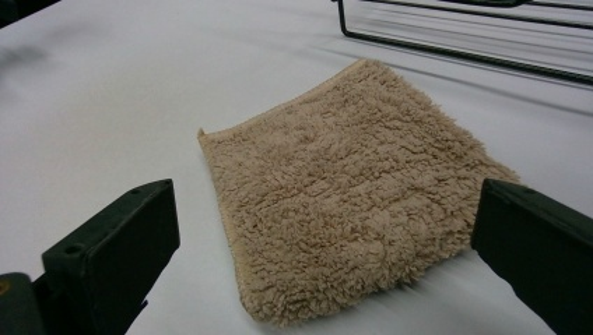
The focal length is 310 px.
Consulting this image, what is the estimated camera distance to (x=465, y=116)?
0.587 feet

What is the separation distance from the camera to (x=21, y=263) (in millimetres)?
174

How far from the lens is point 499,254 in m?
0.078

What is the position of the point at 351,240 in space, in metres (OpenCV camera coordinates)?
(0.024, 0.032, 0.131)

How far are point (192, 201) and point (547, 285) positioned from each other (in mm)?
162

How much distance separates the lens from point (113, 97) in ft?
0.908

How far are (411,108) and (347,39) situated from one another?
4.69 inches

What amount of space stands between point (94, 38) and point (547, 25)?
1.541ft

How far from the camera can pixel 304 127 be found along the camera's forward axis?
180 mm

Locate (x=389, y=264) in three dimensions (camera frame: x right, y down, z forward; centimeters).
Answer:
(3.8, 4.0, 12.4)

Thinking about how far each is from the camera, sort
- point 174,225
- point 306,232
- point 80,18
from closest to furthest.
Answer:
point 174,225
point 306,232
point 80,18

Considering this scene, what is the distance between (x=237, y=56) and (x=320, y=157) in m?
0.165

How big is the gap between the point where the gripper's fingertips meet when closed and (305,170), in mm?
47

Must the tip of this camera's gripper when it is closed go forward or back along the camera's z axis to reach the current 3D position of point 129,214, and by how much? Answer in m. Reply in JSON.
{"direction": "back", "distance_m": 0.043}

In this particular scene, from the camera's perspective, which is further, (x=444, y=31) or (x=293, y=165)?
(x=444, y=31)

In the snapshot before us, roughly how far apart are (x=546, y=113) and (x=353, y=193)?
0.402ft

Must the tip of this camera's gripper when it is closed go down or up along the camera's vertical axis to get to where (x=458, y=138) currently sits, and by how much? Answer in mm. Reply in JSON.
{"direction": "up", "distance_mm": 21}

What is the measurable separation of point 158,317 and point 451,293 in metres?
0.128

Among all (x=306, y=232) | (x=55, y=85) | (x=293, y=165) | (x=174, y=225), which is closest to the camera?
(x=174, y=225)

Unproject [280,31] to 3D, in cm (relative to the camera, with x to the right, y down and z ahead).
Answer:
(-1.5, -13.1, 29.3)

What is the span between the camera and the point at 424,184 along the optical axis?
141 millimetres

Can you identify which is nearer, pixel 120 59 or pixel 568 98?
pixel 568 98

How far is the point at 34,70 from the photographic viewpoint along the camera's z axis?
1.158 feet

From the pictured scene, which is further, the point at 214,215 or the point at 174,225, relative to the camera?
the point at 214,215

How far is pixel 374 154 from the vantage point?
0.514 ft

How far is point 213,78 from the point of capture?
0.859 ft

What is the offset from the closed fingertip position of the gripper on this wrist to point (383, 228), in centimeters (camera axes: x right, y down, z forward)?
(2.9, 2.0, 1.9)
